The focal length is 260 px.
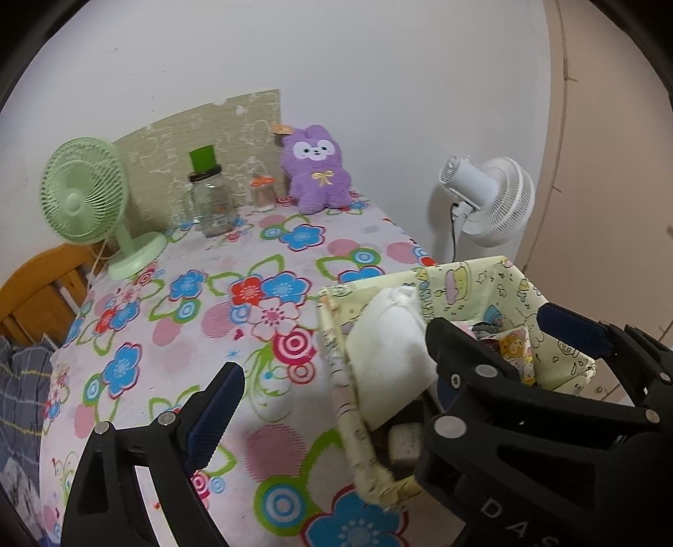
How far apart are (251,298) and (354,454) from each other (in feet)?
0.90

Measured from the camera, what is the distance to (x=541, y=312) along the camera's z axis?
12.6 centimetres

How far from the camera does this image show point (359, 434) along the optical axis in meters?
0.12

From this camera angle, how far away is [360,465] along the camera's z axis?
0.352ft

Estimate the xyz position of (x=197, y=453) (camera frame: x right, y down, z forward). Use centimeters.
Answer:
(-4.6, 5.2, 6.3)

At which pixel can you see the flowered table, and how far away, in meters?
(168,328), 0.307 meters

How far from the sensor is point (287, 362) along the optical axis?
26.7cm

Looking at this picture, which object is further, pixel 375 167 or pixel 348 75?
pixel 375 167

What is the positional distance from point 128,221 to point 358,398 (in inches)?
27.94

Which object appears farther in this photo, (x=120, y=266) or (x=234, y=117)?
(x=234, y=117)

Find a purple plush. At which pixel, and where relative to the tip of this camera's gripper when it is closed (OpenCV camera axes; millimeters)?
(318, 173), offset (-44, -285, 364)

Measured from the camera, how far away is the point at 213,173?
415 mm

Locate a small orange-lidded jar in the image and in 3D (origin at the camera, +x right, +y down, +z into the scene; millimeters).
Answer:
[263, 194], at (-168, -222, 529)

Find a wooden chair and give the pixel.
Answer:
(38, 290)

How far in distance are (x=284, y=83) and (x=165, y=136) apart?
0.30 m

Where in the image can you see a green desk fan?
(84,198)

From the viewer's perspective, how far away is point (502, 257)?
225 millimetres

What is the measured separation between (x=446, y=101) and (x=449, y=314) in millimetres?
702

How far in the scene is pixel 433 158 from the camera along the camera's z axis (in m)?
0.68

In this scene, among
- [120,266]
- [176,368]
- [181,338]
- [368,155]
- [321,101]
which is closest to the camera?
[176,368]

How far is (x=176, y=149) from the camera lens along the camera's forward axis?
450mm

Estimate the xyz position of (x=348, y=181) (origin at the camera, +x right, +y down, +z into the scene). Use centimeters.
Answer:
(2.0, -24.7, 53.1)
